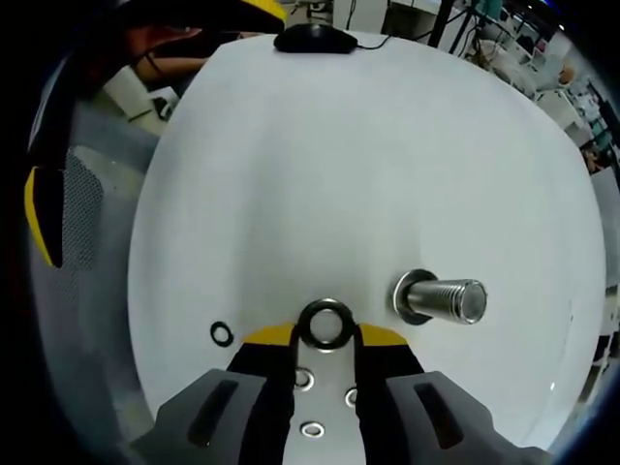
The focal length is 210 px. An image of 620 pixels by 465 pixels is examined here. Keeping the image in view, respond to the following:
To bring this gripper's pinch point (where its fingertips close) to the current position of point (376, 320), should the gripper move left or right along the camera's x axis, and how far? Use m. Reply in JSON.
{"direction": "right", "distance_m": 0.034}

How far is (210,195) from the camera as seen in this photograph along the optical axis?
0.474ft

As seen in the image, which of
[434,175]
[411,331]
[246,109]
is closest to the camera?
[411,331]

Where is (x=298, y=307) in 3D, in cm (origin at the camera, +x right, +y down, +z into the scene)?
(-1.2, 4.5, 12.5)

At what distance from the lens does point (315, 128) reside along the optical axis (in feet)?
0.506

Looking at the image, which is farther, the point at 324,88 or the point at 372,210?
the point at 324,88

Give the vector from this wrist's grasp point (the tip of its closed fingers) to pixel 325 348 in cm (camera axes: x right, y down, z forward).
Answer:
(0.1, 1.0, -0.7)

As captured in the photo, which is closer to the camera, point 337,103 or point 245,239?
point 245,239

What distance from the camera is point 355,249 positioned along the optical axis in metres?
0.132

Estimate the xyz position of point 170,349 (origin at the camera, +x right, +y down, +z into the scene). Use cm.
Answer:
(-12.2, 9.3, 11.8)

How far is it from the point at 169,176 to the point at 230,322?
0.143 metres

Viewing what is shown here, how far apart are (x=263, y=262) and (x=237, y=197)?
0.053 meters

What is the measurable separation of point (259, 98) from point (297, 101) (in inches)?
1.64

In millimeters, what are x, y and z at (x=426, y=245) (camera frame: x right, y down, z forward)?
(77, 6, 131)

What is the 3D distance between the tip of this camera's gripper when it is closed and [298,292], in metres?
0.031

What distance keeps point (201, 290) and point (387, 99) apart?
235mm

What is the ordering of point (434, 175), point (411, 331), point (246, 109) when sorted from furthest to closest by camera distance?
point (246, 109)
point (434, 175)
point (411, 331)

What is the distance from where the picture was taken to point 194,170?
15.1 cm

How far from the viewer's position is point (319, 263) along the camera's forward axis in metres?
0.131

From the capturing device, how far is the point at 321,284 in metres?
0.128

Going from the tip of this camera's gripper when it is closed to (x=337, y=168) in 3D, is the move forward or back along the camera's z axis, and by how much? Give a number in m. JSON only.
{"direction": "forward", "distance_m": 0.020}

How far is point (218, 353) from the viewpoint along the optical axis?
11.9 centimetres

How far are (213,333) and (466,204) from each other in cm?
22.1

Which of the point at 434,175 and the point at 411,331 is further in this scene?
the point at 434,175

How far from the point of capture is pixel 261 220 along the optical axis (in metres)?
0.139

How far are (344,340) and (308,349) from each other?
0.024m

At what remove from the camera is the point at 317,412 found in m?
0.108
